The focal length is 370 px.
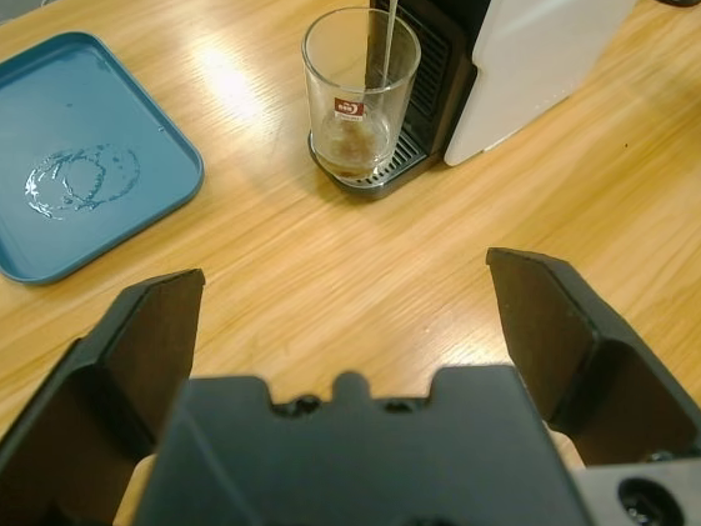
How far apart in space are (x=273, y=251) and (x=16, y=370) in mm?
194

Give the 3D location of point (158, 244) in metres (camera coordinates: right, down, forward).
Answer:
(-0.151, -0.015, 0.289)

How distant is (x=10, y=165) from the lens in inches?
12.14

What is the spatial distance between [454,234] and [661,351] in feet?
0.585

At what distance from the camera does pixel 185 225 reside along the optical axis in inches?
11.73

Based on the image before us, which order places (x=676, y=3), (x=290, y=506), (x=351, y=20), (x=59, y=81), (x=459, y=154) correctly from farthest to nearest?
1. (x=676, y=3)
2. (x=59, y=81)
3. (x=459, y=154)
4. (x=351, y=20)
5. (x=290, y=506)

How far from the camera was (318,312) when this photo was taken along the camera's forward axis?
27.4 centimetres

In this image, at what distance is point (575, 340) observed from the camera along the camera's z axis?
7.8 cm

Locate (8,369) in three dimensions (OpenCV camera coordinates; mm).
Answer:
(-236, 72, 240)

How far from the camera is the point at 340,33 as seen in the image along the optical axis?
0.260 metres

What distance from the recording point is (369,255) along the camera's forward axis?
11.72 inches

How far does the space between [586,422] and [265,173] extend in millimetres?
297

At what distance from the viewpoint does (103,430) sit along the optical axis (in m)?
0.073

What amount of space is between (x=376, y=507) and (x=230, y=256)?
270 millimetres

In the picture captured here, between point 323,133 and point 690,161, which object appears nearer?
point 323,133

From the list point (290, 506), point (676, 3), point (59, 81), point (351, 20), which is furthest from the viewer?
point (676, 3)

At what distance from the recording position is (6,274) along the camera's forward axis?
0.259 meters

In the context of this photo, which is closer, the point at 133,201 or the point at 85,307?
the point at 85,307

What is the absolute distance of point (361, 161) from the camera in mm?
282

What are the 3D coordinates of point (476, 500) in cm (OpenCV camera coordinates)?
(1.4, 2.7, 4.0)

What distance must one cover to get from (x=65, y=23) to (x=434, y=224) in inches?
16.86

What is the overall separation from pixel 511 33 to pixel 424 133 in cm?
8.7

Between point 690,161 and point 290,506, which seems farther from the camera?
point 690,161
